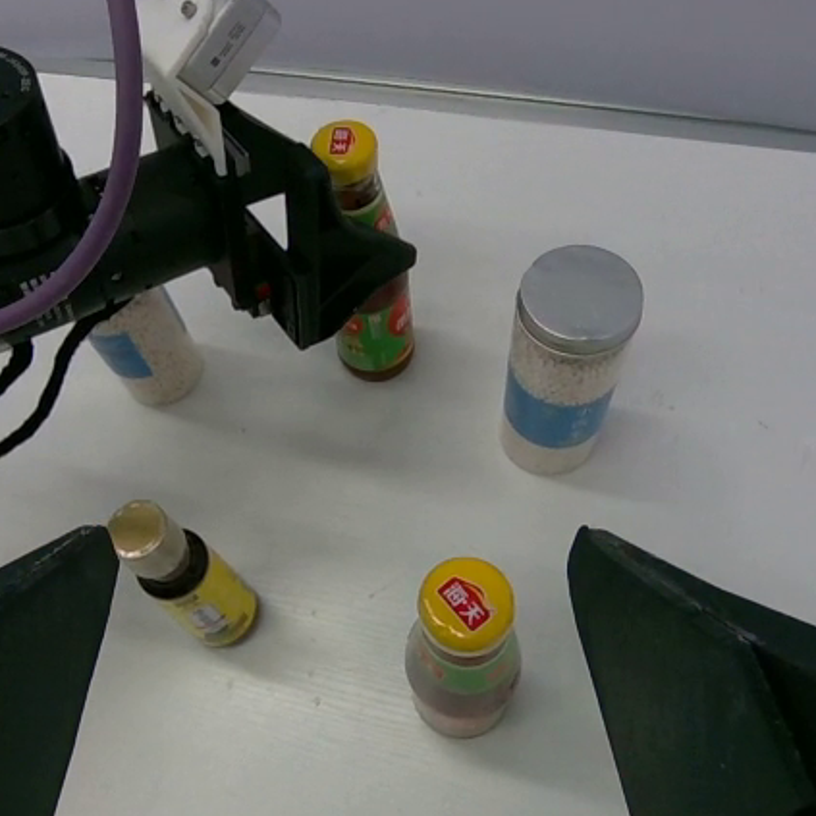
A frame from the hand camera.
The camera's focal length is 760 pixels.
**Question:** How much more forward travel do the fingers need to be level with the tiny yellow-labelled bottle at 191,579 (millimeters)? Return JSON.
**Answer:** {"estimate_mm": 102}

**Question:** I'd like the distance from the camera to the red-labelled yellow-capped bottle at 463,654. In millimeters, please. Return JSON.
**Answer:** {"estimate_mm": 256}

